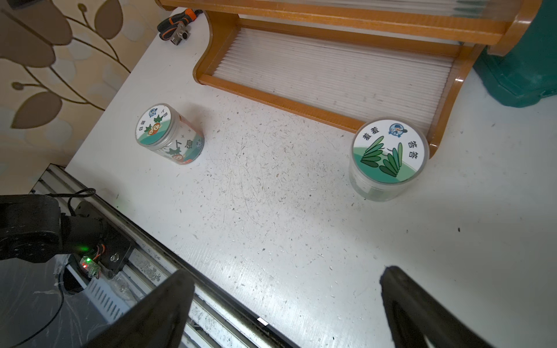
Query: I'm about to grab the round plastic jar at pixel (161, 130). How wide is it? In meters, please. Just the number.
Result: 0.08
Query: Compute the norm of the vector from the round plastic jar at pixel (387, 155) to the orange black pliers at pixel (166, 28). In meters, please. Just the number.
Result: 0.66
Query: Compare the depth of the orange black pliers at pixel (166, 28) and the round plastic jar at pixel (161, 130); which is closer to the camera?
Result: round plastic jar
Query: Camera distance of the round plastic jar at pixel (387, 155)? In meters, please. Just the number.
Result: 0.23
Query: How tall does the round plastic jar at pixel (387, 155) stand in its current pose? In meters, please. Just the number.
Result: 0.09
